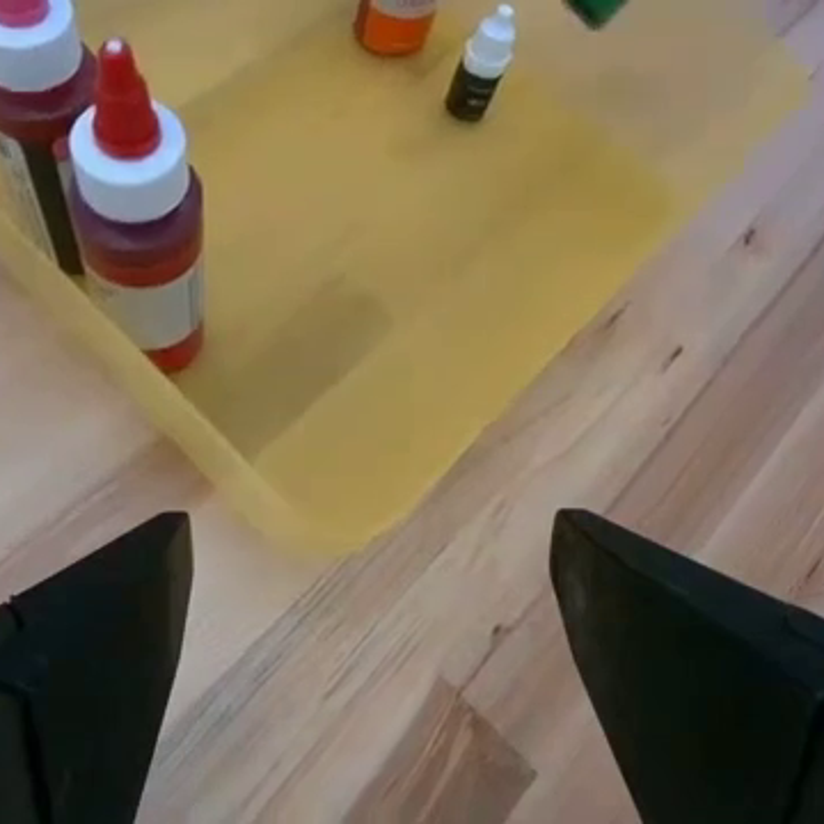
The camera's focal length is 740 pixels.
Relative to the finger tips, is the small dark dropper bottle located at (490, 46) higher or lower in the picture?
higher

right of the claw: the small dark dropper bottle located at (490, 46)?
yes

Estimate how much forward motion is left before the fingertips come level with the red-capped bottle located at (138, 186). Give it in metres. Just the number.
0.08

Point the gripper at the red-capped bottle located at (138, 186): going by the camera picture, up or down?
up

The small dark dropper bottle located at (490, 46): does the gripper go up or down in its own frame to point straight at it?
up

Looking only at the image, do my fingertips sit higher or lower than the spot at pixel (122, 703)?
higher

